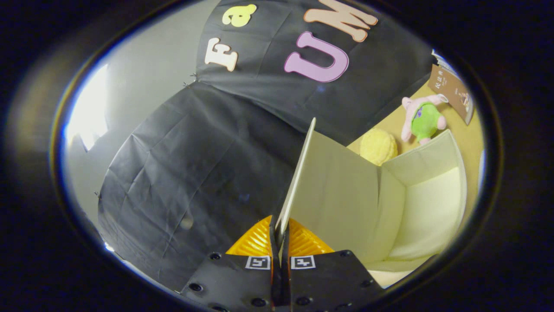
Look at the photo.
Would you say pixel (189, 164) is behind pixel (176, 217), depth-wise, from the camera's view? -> Yes.
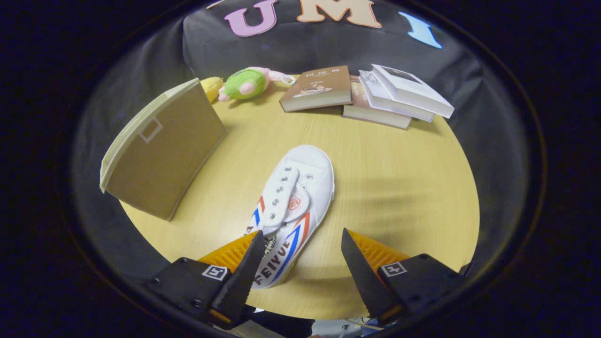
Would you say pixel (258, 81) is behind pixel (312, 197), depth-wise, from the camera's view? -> Yes.
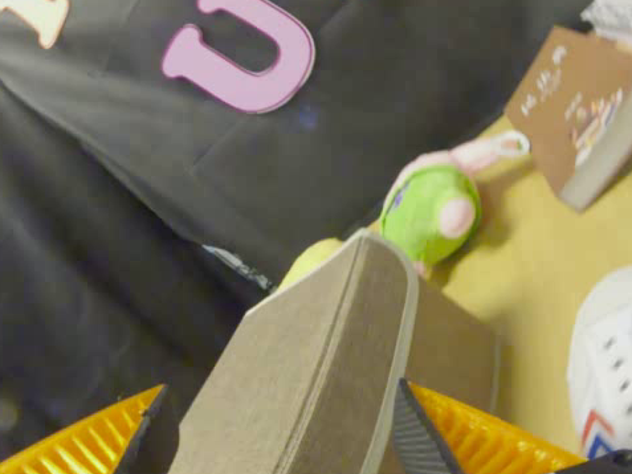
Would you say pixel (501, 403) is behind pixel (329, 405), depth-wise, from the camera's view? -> Yes.
